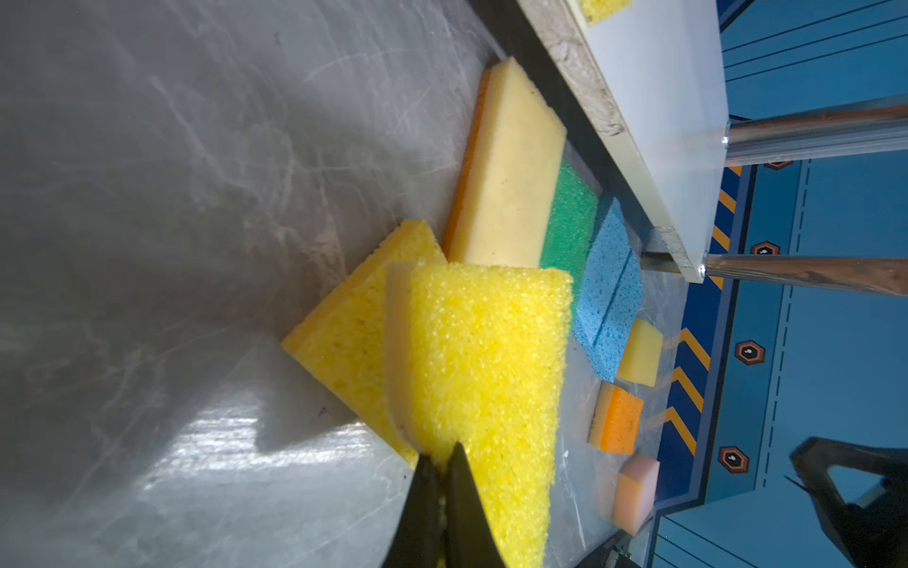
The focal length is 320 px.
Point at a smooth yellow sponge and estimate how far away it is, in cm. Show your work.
Location: (638, 369)
Edge pixels: (634, 382), (653, 326)
Span in pixels = sqrt((653 - 634)**2 + (382 - 326)**2) = 59 px
Actual span ~ 7.4 cm
Depth = focal length * actual span / span in pixels = 320 * 7.4 / 59 = 40.1 cm
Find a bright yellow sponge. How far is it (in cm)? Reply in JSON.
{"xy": [477, 322], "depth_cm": 9.6}
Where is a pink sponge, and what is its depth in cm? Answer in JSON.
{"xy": [635, 498], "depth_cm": 45.3}
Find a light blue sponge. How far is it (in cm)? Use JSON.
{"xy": [613, 287], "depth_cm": 32.9}
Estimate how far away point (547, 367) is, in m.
0.11
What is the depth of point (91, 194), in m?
0.09
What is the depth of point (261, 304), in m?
0.12
